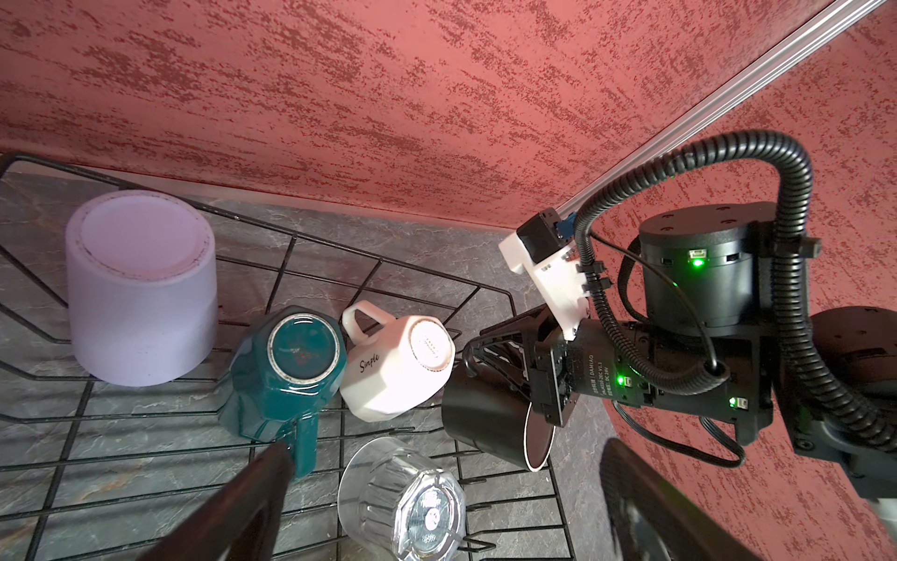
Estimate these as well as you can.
Listing them right to left as the camera sees them, which should I name first, the lavender cup @ (140, 291) or the teal cup @ (286, 359)?
The teal cup
Which direction, left or right as seen in the image, should the lavender cup @ (140, 291) be nudged to get it closer to the teal cup @ (286, 359)?
Right
